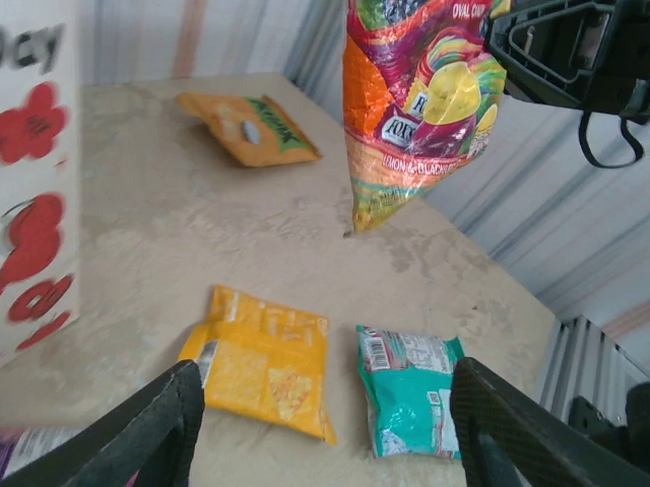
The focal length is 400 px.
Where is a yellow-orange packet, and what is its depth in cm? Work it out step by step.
Location: (258, 350)
Opposite edges: (189, 337), (323, 379)
Apparent size = √((323 - 189)² + (379 - 337)²) = 140 px
Actual size ≈ 12.6 cm
Depth = focal length · actual size / apparent size = 400 · 12.6 / 140 = 36.0 cm
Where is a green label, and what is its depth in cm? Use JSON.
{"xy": [289, 139], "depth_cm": 61.4}
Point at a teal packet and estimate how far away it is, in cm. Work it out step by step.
Location: (404, 367)
Opposite edges: (408, 452), (410, 334)
Apparent size = √((410 - 408)² + (452 - 334)²) = 118 px
Actual size ≈ 11.7 cm
Depth = focal length · actual size / apparent size = 400 · 11.7 / 118 = 39.7 cm
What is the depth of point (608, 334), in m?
0.69
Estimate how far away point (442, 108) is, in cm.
19.0
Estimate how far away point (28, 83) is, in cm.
16.5
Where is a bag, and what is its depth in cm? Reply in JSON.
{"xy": [423, 85], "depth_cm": 17.1}
